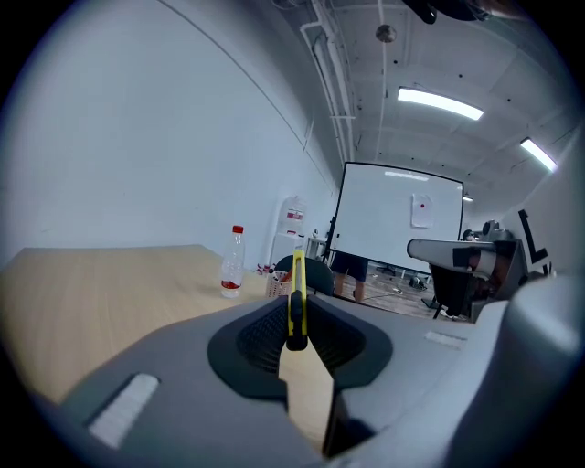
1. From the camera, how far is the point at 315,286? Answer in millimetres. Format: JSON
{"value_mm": 855}
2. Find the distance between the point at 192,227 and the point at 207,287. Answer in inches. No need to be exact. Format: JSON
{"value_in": 21}
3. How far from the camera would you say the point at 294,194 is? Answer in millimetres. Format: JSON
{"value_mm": 1821}
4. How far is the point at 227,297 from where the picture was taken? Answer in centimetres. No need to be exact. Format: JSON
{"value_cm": 38}
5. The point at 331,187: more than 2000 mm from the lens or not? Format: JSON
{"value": true}
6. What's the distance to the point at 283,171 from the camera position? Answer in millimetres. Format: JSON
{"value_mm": 1481}
